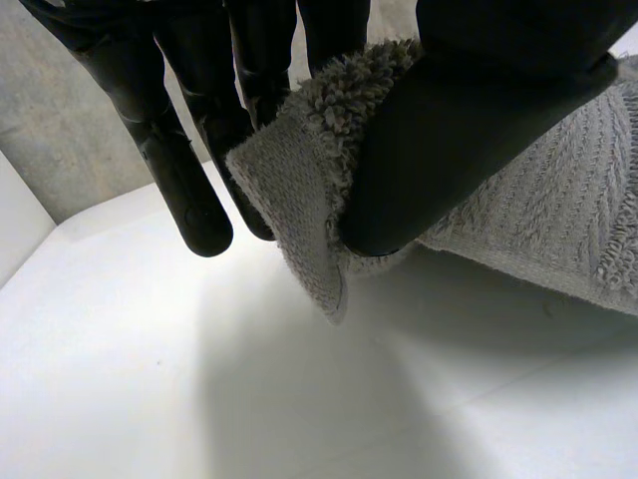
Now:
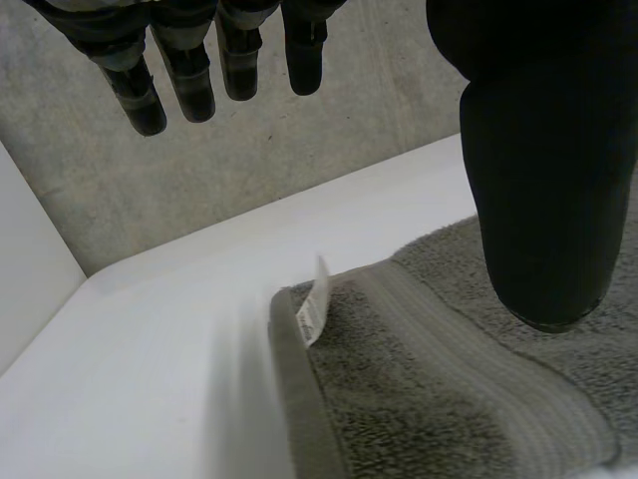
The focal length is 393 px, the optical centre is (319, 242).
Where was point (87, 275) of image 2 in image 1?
[56, 222]
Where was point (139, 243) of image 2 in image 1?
[110, 188]
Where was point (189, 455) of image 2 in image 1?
[169, 394]
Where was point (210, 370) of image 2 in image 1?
[189, 311]
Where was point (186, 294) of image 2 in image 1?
[162, 238]
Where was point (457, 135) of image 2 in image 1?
hidden
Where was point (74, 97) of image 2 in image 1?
[21, 20]
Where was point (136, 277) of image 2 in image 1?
[108, 223]
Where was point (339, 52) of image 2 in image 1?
out of view
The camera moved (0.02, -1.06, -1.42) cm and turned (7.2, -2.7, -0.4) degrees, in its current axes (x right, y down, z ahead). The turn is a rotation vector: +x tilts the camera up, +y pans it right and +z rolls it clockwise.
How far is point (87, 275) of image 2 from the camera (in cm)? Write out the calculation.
Same point in image 1: (56, 222)
Lens distortion: small
Corrected for the turn = (56, 222) rotated by (-7.2, 2.7, 0.4) degrees = (82, 270)
Shift in x = 82 - 87 = -5 px, too small to triangulate
Estimated depth ≈ 63.2 cm
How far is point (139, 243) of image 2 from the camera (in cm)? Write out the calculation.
Same point in image 1: (110, 188)
Lens distortion: small
Corrected for the turn = (110, 188) rotated by (-7.2, 2.7, 0.4) degrees = (135, 237)
Shift in y = 237 - 243 = -6 px, too small to triangulate
Estimated depth ≈ 63.5 cm
